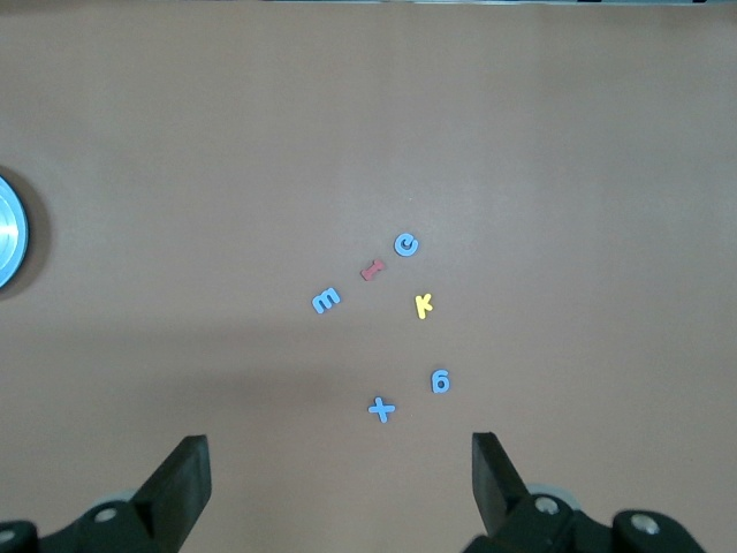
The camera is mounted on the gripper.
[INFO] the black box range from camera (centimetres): not in frame
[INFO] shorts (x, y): not found
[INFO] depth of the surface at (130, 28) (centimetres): 61.6
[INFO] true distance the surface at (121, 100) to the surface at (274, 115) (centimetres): 21.5
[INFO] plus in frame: Y
